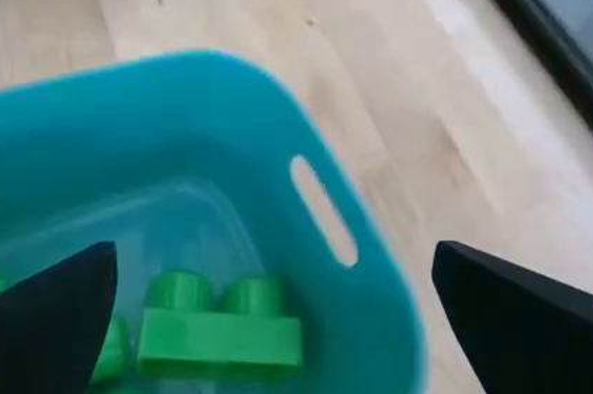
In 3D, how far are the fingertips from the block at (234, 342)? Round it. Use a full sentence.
The straight-line distance between the gripper tips and the block at (234, 342) is 8 centimetres.
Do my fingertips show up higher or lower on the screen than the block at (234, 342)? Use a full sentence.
The fingertips are higher in the image.
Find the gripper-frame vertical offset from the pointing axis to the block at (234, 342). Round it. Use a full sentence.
The up/down offset of the block at (234, 342) from the tool axis, in the tool frame, is 6 centimetres down.
